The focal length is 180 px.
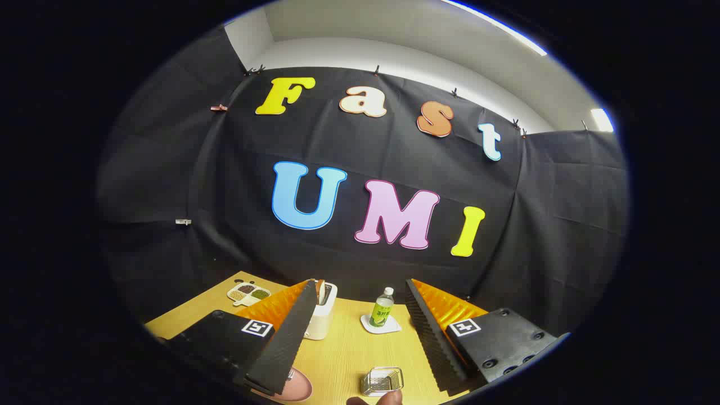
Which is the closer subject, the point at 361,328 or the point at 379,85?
the point at 361,328

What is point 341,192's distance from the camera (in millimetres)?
785

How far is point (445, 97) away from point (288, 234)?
1196 millimetres

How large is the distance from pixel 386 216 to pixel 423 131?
51.7 centimetres

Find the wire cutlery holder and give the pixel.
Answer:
(382, 381)

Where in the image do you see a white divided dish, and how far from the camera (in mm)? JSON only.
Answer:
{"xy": [248, 294], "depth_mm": 565}

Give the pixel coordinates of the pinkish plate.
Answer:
[297, 387]

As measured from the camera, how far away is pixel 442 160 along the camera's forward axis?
0.81m

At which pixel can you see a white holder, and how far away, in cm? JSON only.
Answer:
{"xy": [322, 318], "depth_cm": 40.8}

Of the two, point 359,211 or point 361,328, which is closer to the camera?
point 361,328

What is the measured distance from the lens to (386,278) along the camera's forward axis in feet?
2.70

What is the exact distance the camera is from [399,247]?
817 mm

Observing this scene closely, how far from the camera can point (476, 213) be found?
838 mm

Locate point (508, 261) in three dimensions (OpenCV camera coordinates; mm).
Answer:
(858, 355, 807)

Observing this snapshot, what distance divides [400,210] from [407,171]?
8.03 inches

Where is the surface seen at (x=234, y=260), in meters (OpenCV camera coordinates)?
(-0.691, 0.305, 0.765)

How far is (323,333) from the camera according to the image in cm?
42.2

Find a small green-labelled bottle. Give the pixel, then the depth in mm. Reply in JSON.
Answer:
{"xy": [382, 307], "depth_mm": 535}

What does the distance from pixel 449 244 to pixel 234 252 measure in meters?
1.11

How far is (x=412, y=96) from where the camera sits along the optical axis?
0.79 m

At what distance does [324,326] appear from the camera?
0.42 m

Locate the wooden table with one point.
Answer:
(343, 354)

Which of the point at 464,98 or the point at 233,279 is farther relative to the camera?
the point at 464,98
